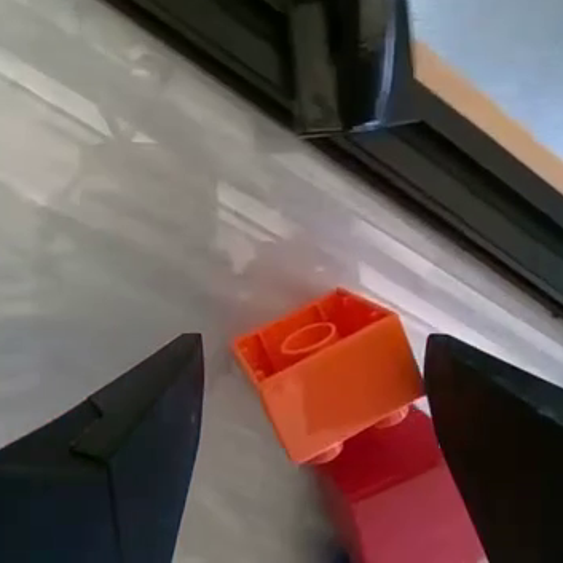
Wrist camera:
Q1. Across, is the small orange block seen at x=329, y=362 bigger than 0.53in?
A1. yes

